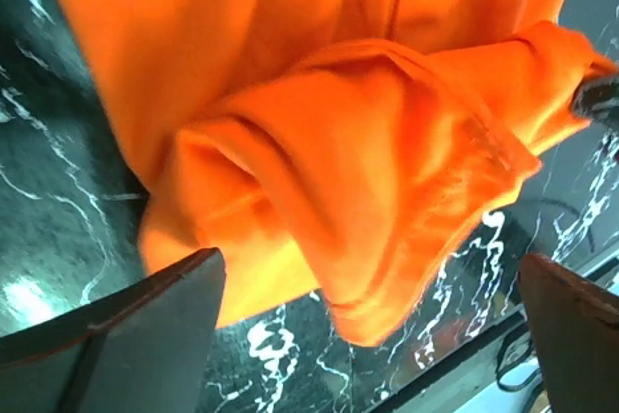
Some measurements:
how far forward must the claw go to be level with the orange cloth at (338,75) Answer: 1.8 in
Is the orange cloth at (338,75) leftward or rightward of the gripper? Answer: left
